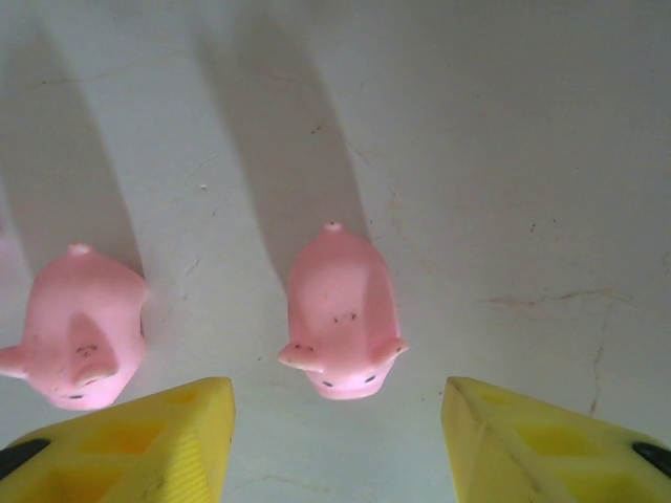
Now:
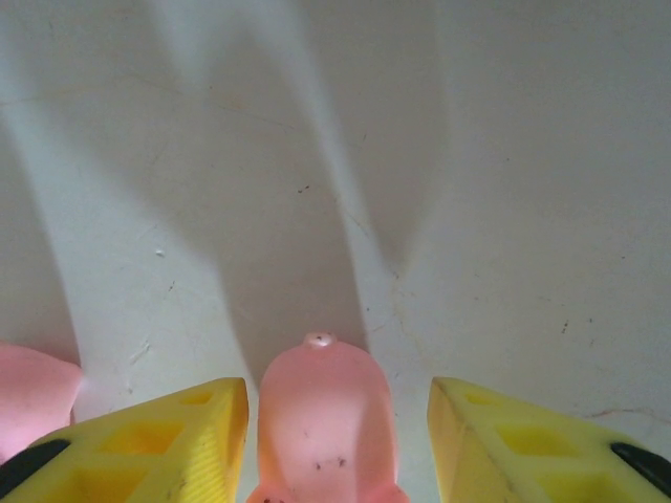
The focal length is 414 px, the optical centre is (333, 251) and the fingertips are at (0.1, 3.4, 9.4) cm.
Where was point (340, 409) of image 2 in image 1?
[351, 276]
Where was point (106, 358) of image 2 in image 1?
[165, 274]
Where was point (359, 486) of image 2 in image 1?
[367, 334]
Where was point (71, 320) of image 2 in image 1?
[137, 245]
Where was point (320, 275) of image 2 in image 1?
[331, 195]
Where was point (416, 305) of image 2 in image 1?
[410, 216]
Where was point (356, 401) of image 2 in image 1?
[364, 270]
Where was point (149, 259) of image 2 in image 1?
[195, 192]
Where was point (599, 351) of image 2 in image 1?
[563, 245]
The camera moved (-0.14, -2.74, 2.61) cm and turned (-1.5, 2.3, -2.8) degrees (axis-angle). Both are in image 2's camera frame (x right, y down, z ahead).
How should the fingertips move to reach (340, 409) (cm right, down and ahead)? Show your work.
Match in image 1: (351, 276)
Lens distortion: small
Corrected for the turn = (351, 276) rotated by (1.5, -2.3, 2.8) degrees = (333, 266)
Shift in y = 266 - 409 = -143 px
Pixels from centre = 266 - 251 = 15 px
Depth = (focal length * move down - pixels from centre * move ahead) / shift = (414 * (-2.74) - 15 * 2.61) / (-143) = (-1134.36 - 39.15) / (-143) = -1173.51 / (-143) = 8.2 cm
Right of the camera = (x - centre x) * depth / focal length = (340 - 333) * 8.2 / 414 = 0.1 cm
Down from the camera = (y - centre y) * depth / focal length = (409 - 251) * 8.2 / 414 = 3.1 cm
From the fingertips = (right, down, depth) - fingertips = (0.1, 3.1, 8.2) - (0.1, 3.4, 9.4) = (0.0, -0.3, -1.2) cm
Is that point where the fingertips would close? yes
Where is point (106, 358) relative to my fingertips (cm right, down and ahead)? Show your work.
Match in image 1: (165, 274)
Lens distortion: small
Corrected for the turn = (165, 274) rotated by (1.5, -2.3, 2.8) degrees = (145, 255)
Shift in y = 255 - 358 = -103 px
Pixels from centre = 255 - 251 = 4 px
Depth = (focal length * move down - pixels from centre * move ahead) / shift = (414 * (-2.74) - 4 * 2.61) / (-103) = (-1134.36 - 10.44) / (-103) = -1144.8 / (-103) = 11.1 cm
Right of the camera = (x - centre x) * depth / focal length = (106 - 333) * 11.1 / 414 = -6.1 cm
Down from the camera = (y - centre y) * depth / focal length = (358 - 251) * 11.1 / 414 = 2.9 cm
From the fingertips = (right, down, depth) - fingertips = (-6.1, 2.9, 11.1) - (0.1, 3.4, 9.4) = (-6.2, -0.5, 1.7) cm
Is that point where the fingertips would close? no
